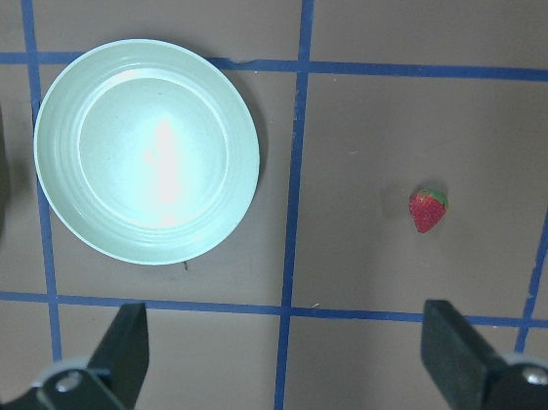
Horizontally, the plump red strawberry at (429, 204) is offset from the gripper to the right.
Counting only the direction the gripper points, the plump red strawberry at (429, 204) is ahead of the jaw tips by 243mm.
